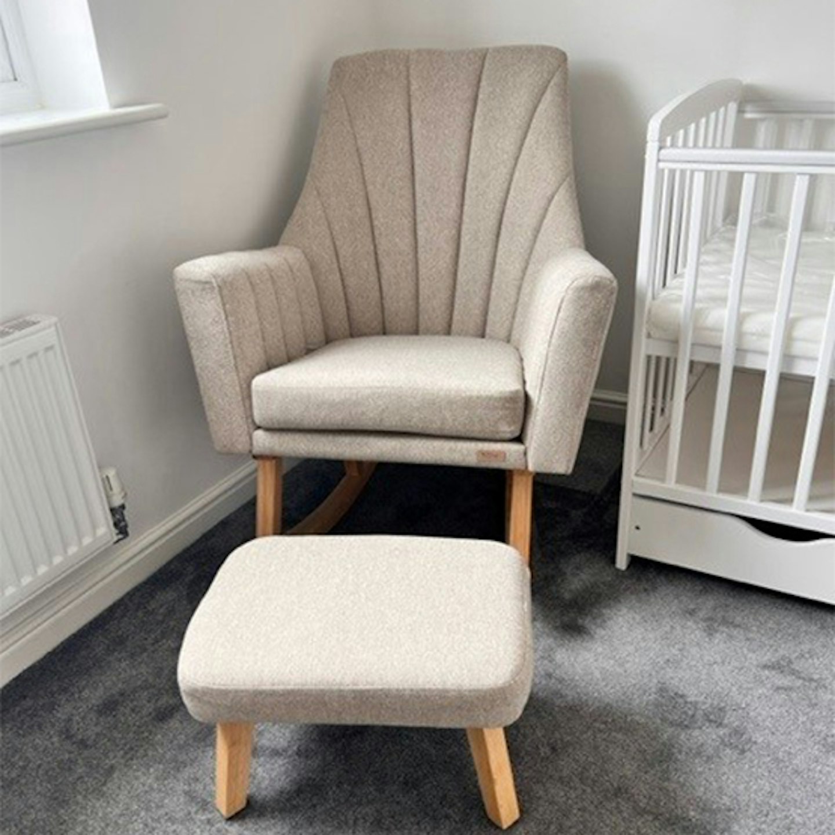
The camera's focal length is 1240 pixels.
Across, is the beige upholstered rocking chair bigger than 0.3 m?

Yes.

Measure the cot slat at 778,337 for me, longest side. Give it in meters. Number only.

0.53

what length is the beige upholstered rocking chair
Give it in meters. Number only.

1.04

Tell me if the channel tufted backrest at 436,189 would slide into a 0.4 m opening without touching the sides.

No.

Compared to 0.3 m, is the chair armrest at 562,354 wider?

No.

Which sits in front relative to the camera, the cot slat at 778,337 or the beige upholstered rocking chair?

cot slat

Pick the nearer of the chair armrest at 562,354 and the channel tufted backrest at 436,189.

chair armrest

